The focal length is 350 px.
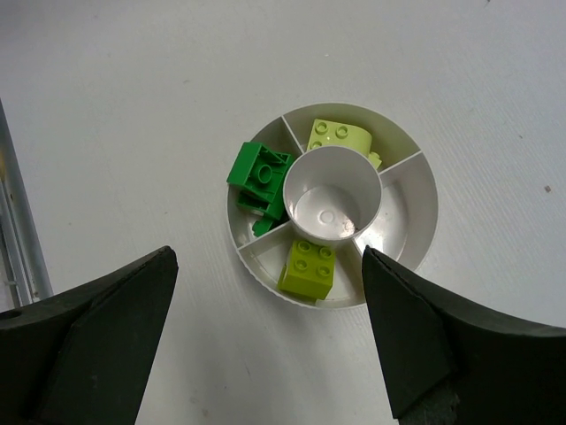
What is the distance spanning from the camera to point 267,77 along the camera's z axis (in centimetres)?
36.6

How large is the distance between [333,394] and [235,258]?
0.494 feet

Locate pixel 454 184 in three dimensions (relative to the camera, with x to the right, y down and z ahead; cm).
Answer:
(16.4, -3.2, 33.0)

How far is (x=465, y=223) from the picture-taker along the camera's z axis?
32.2cm

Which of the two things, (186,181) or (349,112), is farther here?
(186,181)

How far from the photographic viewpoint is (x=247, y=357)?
1.039 ft

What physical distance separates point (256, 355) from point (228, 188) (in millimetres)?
163

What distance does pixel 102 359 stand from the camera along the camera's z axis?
0.09 m

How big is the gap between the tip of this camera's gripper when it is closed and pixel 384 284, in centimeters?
5.1

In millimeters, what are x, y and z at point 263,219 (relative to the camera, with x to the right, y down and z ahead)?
(-16, 1, 274)

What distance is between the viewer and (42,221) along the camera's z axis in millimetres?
356

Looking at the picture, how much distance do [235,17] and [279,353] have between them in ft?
1.17

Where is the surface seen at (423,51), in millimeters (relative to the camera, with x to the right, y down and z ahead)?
(145, -172, 357)

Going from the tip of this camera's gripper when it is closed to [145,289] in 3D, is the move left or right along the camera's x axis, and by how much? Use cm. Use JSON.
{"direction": "left", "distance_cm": 4.1}

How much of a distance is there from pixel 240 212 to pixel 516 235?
25.4 cm

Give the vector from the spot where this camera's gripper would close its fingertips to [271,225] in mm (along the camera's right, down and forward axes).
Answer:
(-2, -11, 117)

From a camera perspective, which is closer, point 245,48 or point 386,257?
point 386,257

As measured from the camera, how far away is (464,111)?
342mm

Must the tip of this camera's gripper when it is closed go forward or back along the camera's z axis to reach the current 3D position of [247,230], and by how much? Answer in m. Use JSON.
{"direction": "forward", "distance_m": 0.129}

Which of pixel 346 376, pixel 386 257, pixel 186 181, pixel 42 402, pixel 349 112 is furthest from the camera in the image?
pixel 186 181

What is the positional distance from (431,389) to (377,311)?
4.6 cm

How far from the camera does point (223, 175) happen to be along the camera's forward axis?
350 millimetres

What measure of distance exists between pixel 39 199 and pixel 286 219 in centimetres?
27.5

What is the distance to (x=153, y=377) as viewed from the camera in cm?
32.0

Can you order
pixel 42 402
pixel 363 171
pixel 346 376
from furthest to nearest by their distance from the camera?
1. pixel 346 376
2. pixel 363 171
3. pixel 42 402

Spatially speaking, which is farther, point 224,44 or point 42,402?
point 224,44

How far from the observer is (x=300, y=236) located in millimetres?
251
